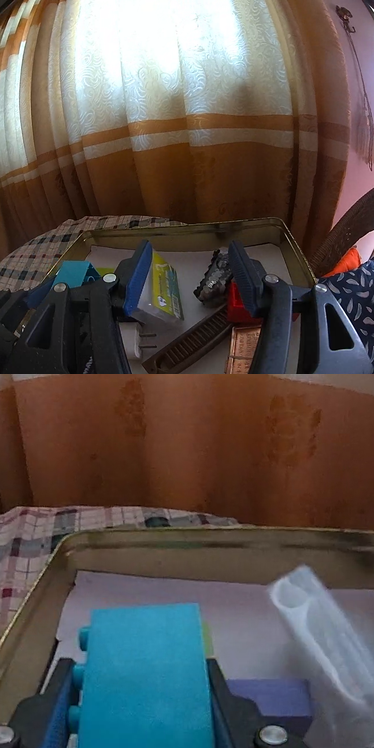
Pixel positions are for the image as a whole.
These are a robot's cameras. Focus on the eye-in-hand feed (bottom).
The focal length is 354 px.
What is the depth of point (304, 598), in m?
0.151
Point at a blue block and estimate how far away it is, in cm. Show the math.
Position in the image: (146, 704)
Endpoints: (80, 710), (210, 703)
Apparent size = sqrt((210 - 80)**2 + (710 - 703)**2) = 130 px
Actual size ~ 3.7 cm
Distance = focal length * actual size / apparent size = 354 * 3.7 / 130 = 10.1 cm
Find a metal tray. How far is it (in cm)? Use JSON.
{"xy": [205, 537], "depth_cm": 20.2}
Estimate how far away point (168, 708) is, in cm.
9.5
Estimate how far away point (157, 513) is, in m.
0.315
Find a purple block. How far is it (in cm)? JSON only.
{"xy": [280, 698], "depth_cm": 11.7}
